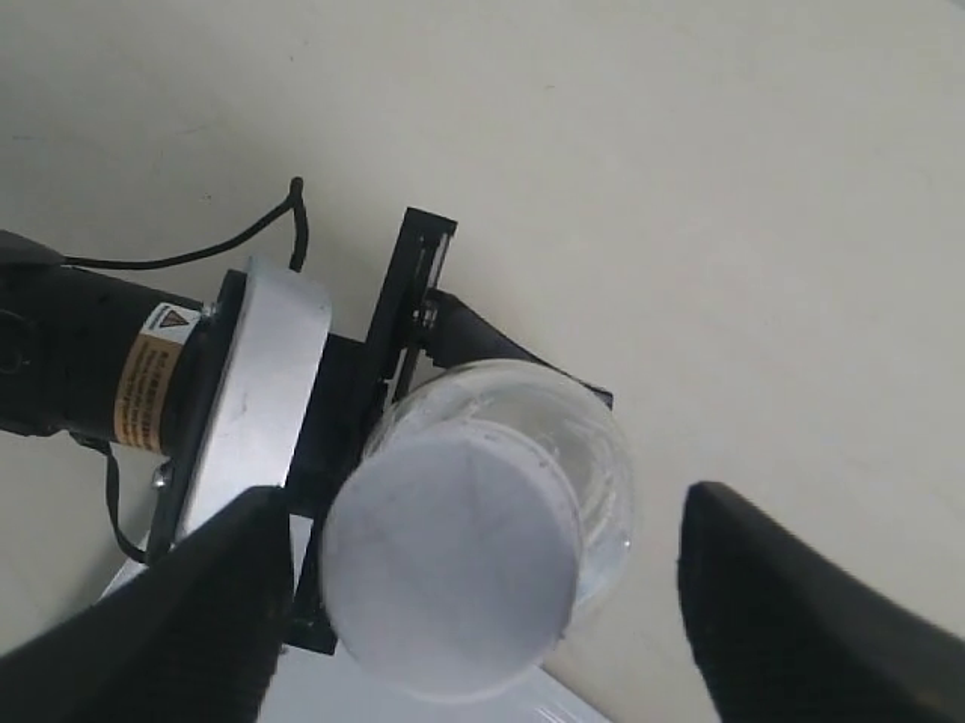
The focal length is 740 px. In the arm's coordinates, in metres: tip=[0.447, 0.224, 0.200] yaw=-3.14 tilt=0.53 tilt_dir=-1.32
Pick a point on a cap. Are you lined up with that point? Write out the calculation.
Cap: at (453, 561)
Going straight down, the gripper lands at: (489, 540)
Offset right in the picture: about -0.004 m
Offset up in the picture: about -0.001 m
Picture right, in the arm's axes = (cos(yaw), sin(yaw)) = (cos(-3.14), sin(-3.14)) = (-1.000, -0.002)
Picture up, in the arm's axes = (-sin(yaw), cos(yaw)) = (0.002, -1.000)
Move = offset right * picture right + offset up * picture up = -0.004 * (-1.000, -0.002) + (-0.001) * (0.002, -1.000) = (0.004, 0.001) m
New position = tip + move = (0.447, 0.224) + (0.004, 0.001) = (0.451, 0.225) m
Length of the move = sqrt(0.004^2 + 0.001^2) = 0.004 m
Lined up (within 0.02 m)? 0.004 < 0.02, so yes
